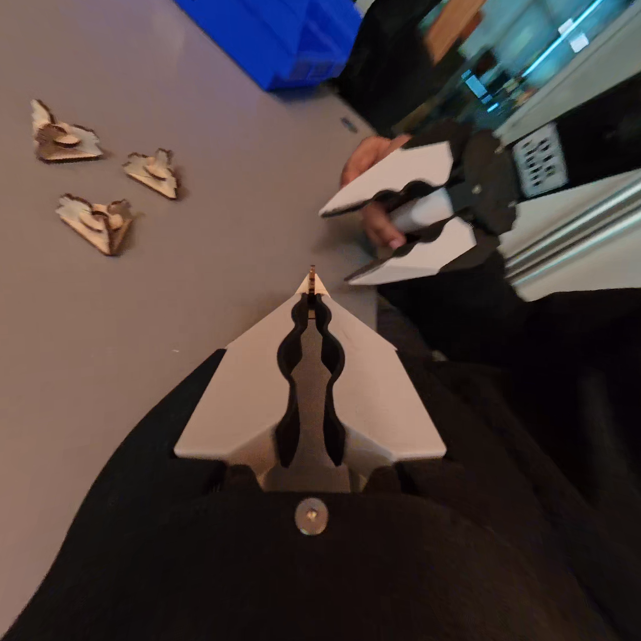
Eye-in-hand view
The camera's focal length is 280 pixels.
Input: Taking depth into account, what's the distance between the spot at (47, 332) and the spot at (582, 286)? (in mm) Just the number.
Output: 3149
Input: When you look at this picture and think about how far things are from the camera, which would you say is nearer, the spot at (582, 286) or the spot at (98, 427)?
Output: spot at (98, 427)
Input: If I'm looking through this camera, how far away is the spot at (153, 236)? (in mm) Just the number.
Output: 168
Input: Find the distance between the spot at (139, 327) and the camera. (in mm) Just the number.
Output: 139
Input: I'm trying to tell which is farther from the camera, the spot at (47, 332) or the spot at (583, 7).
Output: spot at (583, 7)
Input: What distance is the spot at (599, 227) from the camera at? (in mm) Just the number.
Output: 2358
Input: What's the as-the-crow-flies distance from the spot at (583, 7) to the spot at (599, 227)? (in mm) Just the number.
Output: 3543
